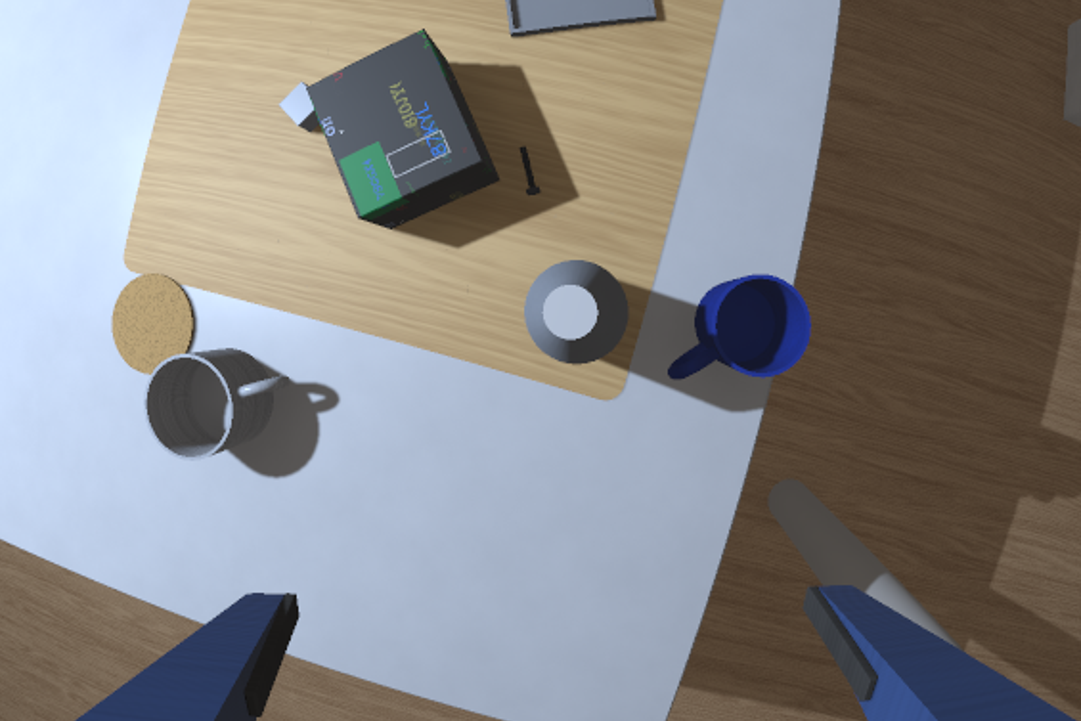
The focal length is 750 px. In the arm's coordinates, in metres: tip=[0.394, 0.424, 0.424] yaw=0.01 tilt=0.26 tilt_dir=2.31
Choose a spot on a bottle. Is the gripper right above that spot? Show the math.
Bottle: at (576, 312)
Going straight down, the gripper lands at: (605, 374)
Offset right in the picture ≈ -0.013 m
Offset up in the picture ≈ 0.050 m
Picture right, in the arm's axes = (cos(yaw), sin(yaw)) = (cos(0.01), sin(0.01)) = (1.000, 0.010)
Picture up, in the arm's axes = (-sin(yaw), cos(yaw)) = (-0.010, 1.000)
Move = offset right * picture right + offset up * picture up = -0.013 * (1.000, 0.010) + 0.050 * (-0.010, 1.000) = (-0.013, 0.050) m
Target = tip + move = (0.394, 0.424) + (-0.013, 0.050) = (0.381, 0.474) m
Distance to move = sqrt((-0.013)^2 + 0.050^2) = 0.052 m
Lined up (within 0.02 m)? 0.052 >= 0.02, so no
